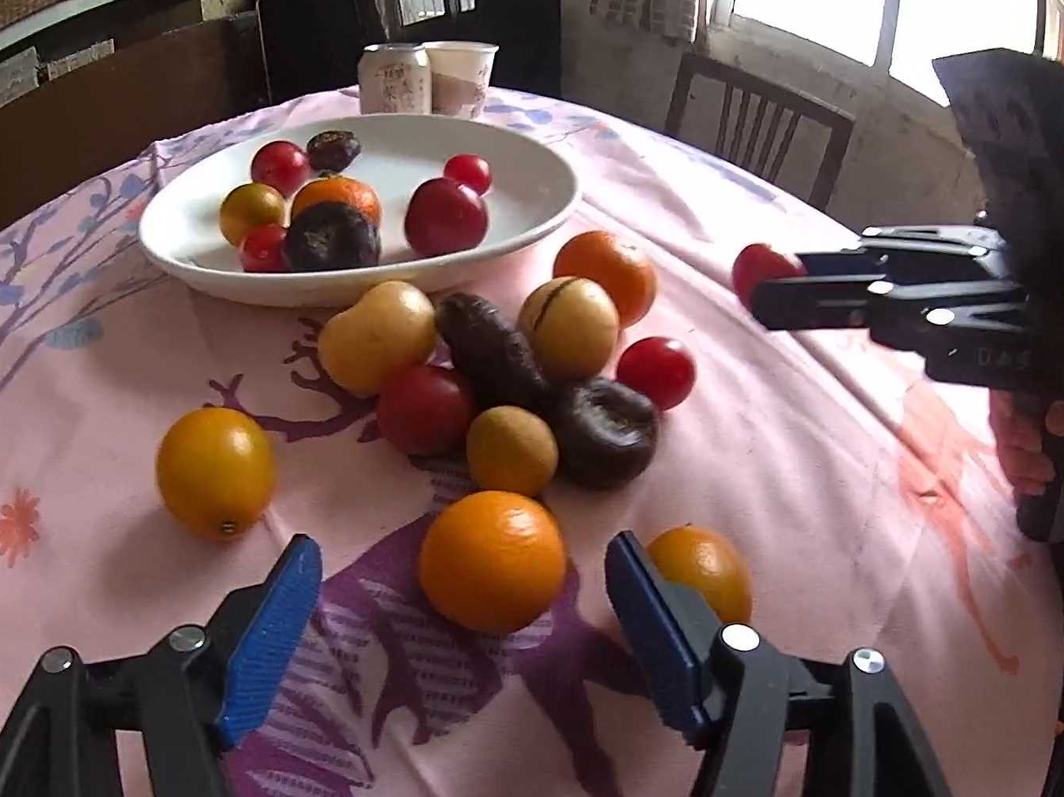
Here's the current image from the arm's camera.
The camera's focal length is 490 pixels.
measured depth of the white plate ... 271 mm
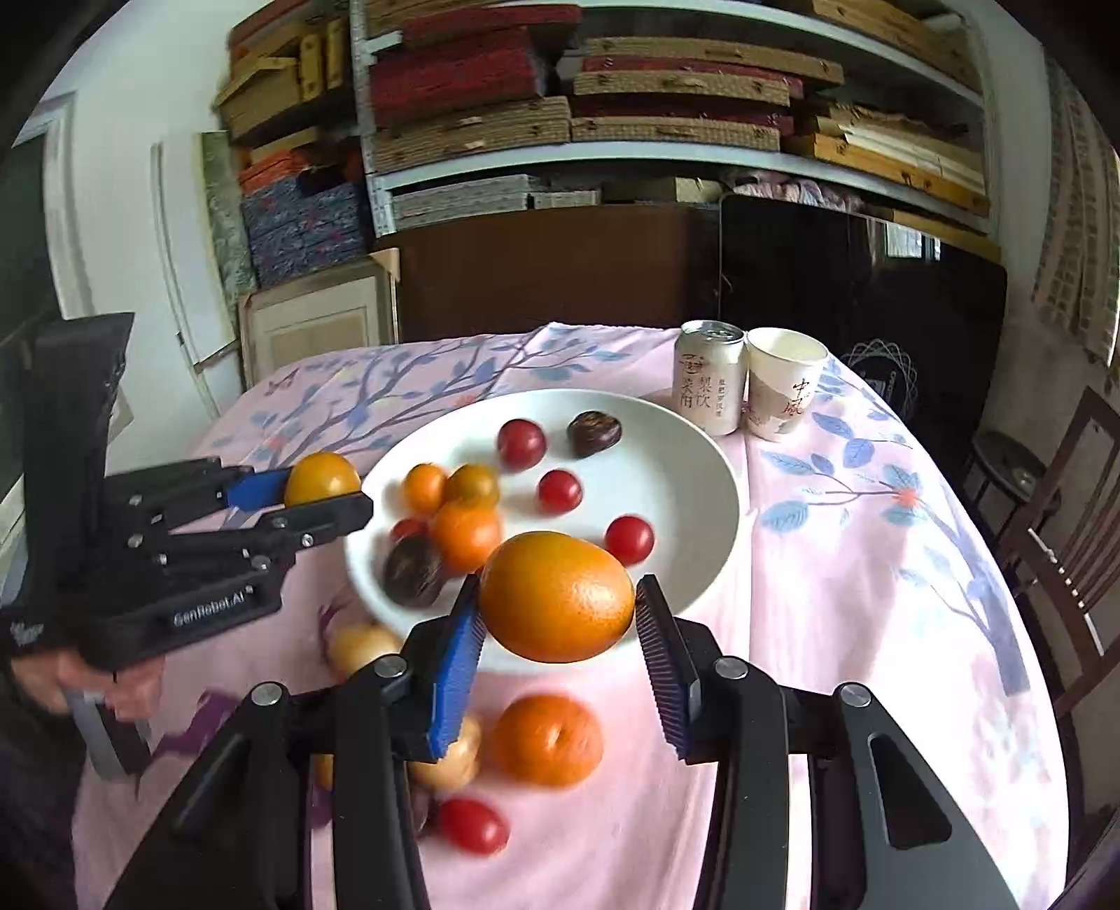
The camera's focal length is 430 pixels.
measured depth of the tomato at 628,538 ... 241 mm
